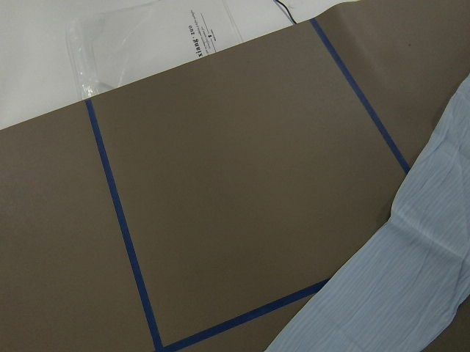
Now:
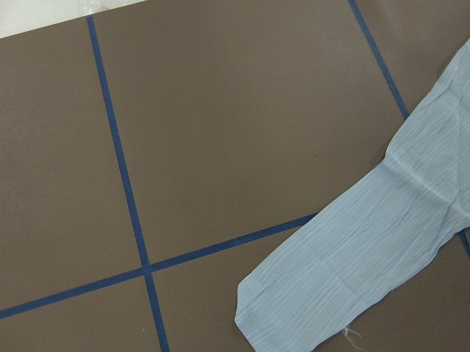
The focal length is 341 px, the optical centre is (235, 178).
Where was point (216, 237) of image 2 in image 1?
[228, 313]
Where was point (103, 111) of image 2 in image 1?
[107, 190]
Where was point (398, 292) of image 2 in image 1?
out of view
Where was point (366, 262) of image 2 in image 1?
[385, 328]
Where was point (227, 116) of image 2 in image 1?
[229, 186]
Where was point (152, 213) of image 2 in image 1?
[162, 292]
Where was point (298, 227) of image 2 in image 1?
[311, 296]
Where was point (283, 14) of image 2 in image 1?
[274, 79]
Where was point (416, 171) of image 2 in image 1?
[424, 227]
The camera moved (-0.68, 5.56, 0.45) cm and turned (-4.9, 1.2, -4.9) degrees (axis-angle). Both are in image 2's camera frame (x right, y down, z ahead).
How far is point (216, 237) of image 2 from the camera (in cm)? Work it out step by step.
In image 1: (228, 313)
Lens distortion: small
Corrected for the turn = (228, 313) rotated by (4.9, -1.2, 4.9) degrees = (211, 279)
Shift in y = 279 - 237 = 42 px
Pixels from centre = 279 - 178 = 101 px
Depth = (focal length * move down - pixels from centre * move ahead) / shift = (341 * 5.56 - 101 * 0.45) / 42 = (1895.96 - 45.45) / 42 = 1850.51 / 42 = 44.1 cm
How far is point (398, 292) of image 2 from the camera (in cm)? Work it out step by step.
In image 1: out of view, so can't triangulate
Depth by eye ≈ 42.4 cm
